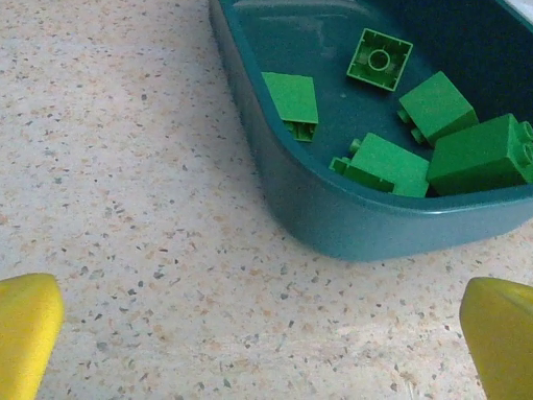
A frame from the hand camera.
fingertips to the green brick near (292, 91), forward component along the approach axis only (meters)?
About 0.151 meters
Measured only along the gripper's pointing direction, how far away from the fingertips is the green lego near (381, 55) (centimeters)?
About 19.1 centimeters
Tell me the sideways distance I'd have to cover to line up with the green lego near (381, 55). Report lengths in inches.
Right 3.0 inches
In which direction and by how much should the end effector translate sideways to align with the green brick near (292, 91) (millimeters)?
Right 17 millimeters
